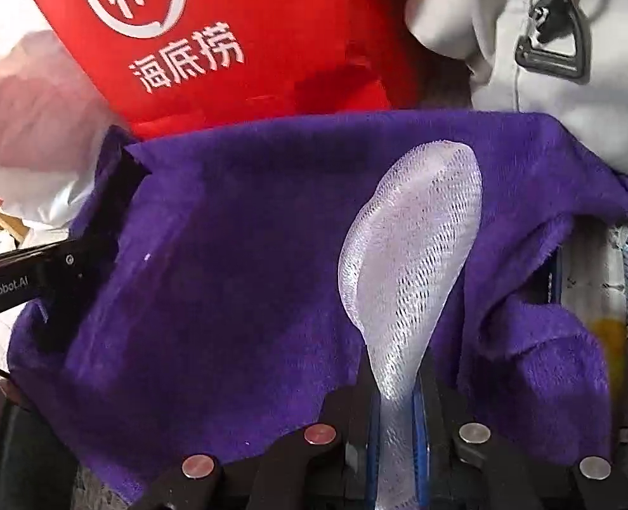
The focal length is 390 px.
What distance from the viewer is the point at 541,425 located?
92 millimetres

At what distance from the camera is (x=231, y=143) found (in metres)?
0.239

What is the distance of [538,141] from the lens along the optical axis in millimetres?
139

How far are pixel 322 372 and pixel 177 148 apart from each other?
0.637 feet

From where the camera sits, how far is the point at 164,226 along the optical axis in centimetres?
26.7

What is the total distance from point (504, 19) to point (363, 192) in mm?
111

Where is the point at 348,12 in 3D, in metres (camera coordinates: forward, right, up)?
(0.156, 0.011, 0.112)

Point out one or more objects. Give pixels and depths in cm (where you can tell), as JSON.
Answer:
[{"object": "white mesh pouch", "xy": [418, 258]}, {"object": "towel", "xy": [234, 271], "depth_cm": 21.6}]

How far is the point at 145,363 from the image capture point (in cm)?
20.8

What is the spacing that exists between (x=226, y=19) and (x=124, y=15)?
0.075 metres

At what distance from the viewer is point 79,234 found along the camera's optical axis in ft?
0.896

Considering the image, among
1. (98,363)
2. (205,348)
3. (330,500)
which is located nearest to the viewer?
(330,500)

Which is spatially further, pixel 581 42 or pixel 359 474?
pixel 581 42

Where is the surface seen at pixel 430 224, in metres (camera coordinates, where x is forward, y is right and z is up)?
(0.095, 0.029, 0.008)

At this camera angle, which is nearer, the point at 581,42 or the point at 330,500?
the point at 330,500

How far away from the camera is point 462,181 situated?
95mm

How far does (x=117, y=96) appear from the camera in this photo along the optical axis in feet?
0.846

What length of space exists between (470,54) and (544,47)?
0.157 ft
